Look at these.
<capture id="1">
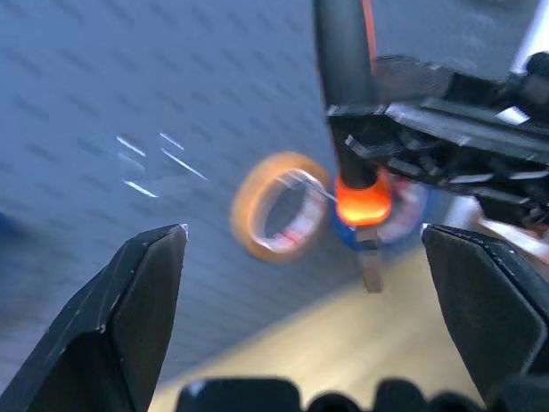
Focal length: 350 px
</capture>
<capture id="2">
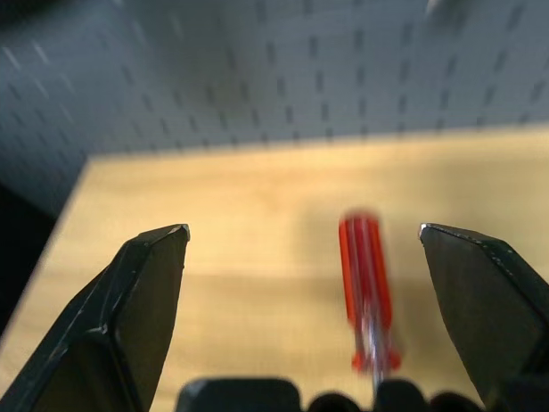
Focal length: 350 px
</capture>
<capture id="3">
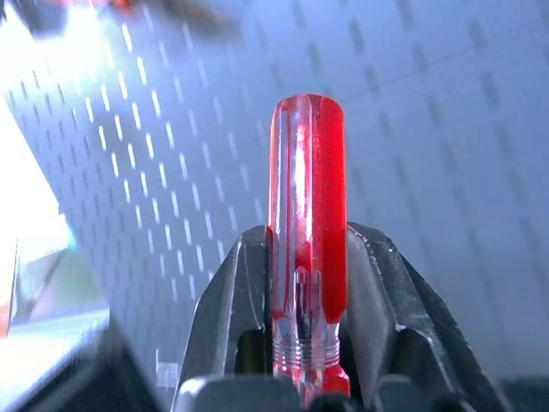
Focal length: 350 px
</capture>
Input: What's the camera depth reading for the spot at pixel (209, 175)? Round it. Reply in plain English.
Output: Maybe 25 centimetres.
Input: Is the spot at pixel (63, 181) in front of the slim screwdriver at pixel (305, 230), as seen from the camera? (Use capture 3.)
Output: Nope.
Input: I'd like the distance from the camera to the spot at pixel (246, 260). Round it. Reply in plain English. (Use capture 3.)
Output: 8 centimetres.
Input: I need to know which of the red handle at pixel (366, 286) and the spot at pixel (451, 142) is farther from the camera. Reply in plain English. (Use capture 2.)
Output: The spot at pixel (451, 142), by depth.
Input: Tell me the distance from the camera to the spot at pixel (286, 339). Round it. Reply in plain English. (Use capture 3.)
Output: 9 centimetres.
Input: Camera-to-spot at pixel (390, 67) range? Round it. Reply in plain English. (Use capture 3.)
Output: 17 centimetres or so.
